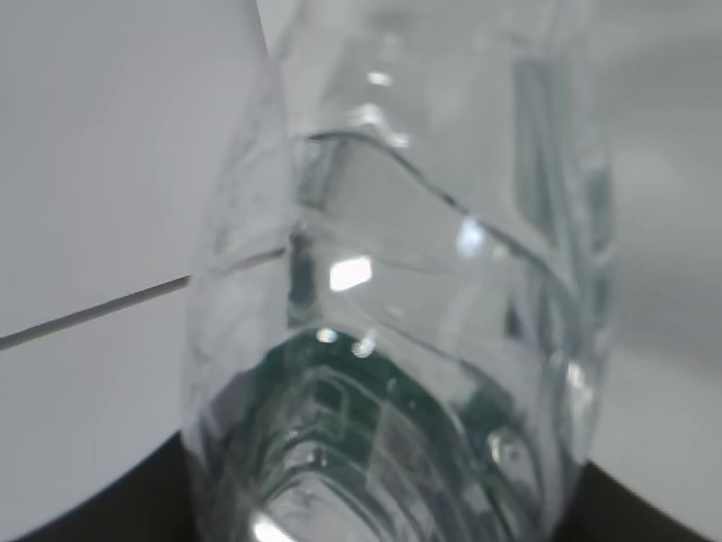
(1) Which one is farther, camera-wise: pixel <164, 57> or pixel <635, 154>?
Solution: pixel <164, 57>
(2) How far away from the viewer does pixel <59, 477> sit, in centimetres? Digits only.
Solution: 36.7
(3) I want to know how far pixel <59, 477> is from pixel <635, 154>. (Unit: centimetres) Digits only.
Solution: 38.8
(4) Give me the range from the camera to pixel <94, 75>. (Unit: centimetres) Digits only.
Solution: 36.4
